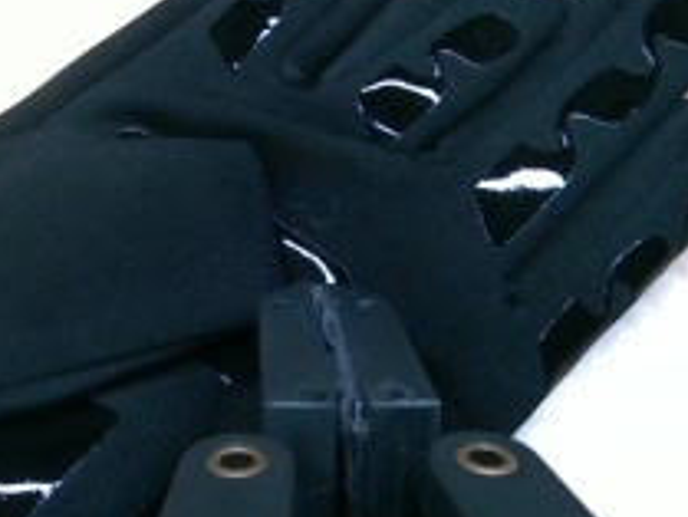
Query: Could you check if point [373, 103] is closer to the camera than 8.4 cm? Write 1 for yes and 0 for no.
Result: 0
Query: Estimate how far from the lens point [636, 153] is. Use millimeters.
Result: 126 mm
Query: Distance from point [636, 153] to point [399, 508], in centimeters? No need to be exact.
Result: 8 cm
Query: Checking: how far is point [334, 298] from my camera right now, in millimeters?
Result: 98 mm
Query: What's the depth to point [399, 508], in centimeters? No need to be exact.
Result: 8 cm
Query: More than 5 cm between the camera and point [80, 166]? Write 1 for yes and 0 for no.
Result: 1
